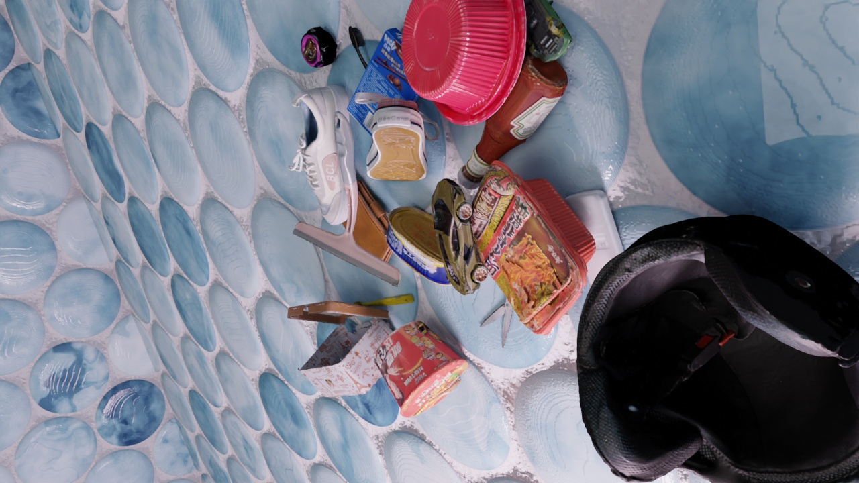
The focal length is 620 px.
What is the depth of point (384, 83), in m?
0.871
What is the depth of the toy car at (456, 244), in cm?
80.5
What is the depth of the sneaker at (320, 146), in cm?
101.2
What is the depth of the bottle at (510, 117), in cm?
75.3
